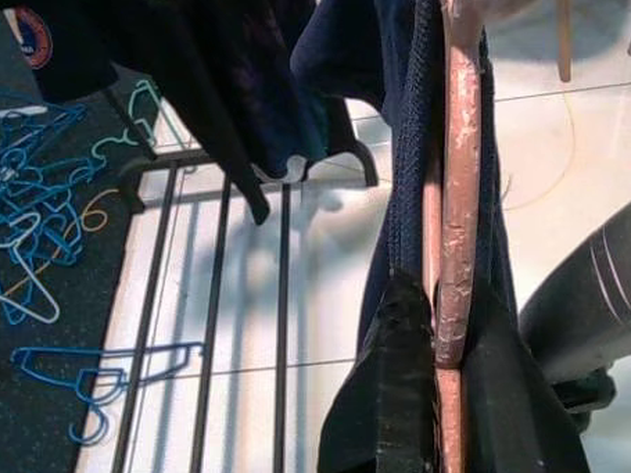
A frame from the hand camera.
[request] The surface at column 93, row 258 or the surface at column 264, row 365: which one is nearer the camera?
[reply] The surface at column 264, row 365, it seems.
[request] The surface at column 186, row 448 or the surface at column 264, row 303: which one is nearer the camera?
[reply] The surface at column 186, row 448, it seems.
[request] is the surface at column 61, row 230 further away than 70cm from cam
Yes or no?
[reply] Yes.
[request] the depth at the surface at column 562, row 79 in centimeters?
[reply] I'd estimate 122.0cm.
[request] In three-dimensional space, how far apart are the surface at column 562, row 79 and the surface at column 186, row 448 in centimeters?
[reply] Just about 107.5cm.
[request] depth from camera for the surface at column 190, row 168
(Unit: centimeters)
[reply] The surface at column 190, row 168 sits about 120.8cm away.
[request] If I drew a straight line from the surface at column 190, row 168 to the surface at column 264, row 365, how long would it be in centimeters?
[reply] 48.9cm or so.
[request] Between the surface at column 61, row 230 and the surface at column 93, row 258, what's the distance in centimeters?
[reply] I get 10.6cm.
